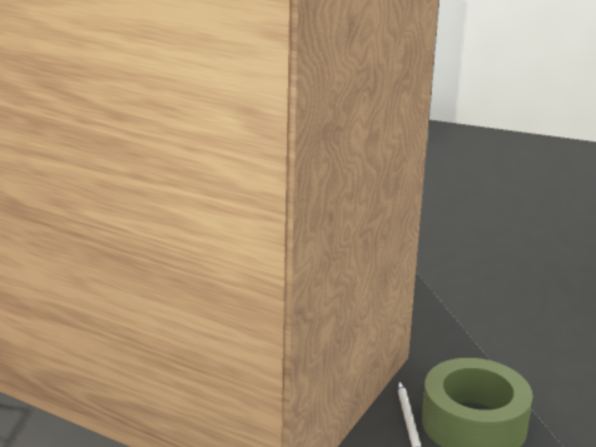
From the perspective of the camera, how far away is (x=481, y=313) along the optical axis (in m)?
2.720

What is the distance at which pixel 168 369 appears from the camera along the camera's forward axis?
3.177ft

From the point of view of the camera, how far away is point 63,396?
1.069m

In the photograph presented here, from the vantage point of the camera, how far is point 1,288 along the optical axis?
3.441ft

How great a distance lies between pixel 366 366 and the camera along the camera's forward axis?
1.076 metres

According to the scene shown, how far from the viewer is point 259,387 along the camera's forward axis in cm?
91.6

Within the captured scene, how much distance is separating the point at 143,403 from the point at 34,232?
0.208 metres

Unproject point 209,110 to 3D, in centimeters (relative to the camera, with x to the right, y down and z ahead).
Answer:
(-7.4, -9.4, 81.7)

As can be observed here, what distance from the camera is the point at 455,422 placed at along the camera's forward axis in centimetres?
103.5

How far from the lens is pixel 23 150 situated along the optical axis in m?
0.948

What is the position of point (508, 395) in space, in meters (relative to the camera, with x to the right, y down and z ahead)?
(0.232, 0.189, 1.090)

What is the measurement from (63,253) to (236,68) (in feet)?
1.011
